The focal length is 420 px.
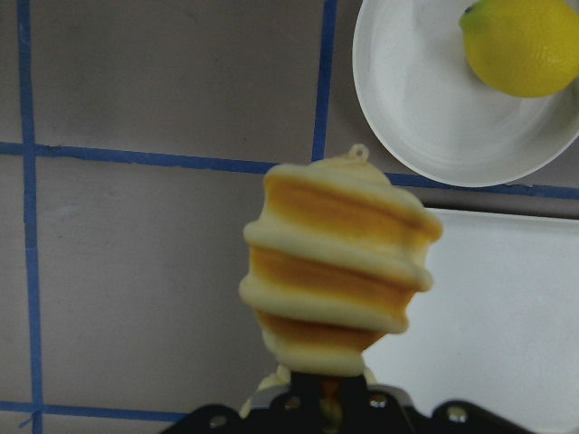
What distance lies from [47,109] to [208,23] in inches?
5.83

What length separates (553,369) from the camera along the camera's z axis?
1.285 ft

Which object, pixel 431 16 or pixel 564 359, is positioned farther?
pixel 564 359

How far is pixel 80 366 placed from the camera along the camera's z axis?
1.259 ft

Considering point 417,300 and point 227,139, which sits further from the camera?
point 417,300

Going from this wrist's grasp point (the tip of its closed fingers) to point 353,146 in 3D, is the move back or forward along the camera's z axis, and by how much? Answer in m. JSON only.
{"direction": "forward", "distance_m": 0.191}

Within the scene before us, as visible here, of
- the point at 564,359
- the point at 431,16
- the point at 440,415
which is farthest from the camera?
the point at 564,359

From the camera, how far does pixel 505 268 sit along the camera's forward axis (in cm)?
37.3

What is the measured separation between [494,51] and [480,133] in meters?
0.072

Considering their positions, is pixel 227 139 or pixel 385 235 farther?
pixel 227 139

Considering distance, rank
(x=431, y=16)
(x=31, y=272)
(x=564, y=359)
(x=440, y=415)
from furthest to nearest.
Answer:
(x=564, y=359), (x=31, y=272), (x=431, y=16), (x=440, y=415)

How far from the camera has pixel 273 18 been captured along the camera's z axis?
331 millimetres

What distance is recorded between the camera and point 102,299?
0.372 meters

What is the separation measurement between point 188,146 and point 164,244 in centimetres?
8.7

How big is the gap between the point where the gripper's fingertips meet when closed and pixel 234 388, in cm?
26.1

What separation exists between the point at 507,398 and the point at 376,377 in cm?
12.8

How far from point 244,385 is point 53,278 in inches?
7.69

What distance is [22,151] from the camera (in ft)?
1.136

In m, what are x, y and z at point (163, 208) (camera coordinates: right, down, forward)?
(-0.109, -0.007, 0.358)

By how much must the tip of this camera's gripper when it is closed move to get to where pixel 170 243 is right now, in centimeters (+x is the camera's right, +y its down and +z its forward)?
(-11.6, -3.5, 20.4)

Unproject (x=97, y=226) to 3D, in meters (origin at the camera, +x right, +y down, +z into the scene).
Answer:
(-0.166, 0.008, 0.360)

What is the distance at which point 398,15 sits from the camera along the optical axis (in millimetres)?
328

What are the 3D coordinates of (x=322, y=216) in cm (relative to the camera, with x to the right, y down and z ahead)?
(0.9, 0.0, 12.0)

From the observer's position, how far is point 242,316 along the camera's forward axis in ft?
1.240

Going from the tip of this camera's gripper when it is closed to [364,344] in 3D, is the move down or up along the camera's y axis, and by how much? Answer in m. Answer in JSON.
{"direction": "up", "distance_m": 0.021}

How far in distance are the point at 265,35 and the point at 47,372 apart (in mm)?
356

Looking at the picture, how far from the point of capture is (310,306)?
117 millimetres
